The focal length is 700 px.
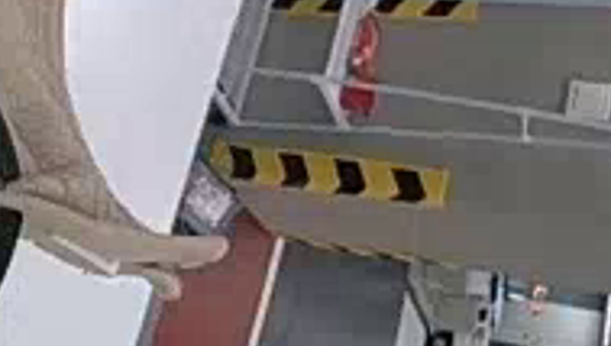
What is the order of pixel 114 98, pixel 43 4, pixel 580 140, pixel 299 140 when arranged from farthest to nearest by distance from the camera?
pixel 299 140 > pixel 580 140 > pixel 114 98 > pixel 43 4

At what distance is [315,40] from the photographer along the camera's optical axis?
96.90 inches

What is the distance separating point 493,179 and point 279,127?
69.0 centimetres

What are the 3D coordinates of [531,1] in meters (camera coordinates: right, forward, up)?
(0.724, 2.324, 0.551)

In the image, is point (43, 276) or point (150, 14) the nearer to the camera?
point (43, 276)

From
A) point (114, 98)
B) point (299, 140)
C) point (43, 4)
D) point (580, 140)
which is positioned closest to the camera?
point (43, 4)

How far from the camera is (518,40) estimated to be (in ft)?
7.459

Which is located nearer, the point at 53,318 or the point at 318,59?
the point at 53,318

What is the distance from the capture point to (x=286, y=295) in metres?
3.439

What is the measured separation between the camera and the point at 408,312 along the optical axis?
6.835m

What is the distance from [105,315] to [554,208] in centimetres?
177.3

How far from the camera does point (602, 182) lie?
2.026 meters

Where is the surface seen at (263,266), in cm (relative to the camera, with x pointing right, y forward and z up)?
(-19.0, 309.9, -41.6)

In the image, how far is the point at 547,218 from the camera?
6.875ft

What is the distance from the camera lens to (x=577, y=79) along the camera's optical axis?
217.0 centimetres

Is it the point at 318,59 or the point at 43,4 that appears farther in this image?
the point at 318,59

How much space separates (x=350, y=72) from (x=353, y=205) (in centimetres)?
47.7

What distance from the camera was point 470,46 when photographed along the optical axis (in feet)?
7.588

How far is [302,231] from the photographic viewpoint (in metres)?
2.816

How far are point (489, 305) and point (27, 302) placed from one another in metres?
8.548

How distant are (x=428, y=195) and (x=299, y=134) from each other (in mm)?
463

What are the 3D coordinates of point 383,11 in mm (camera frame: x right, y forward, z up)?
(262, 2453, 555)

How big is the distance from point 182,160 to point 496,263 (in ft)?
7.259
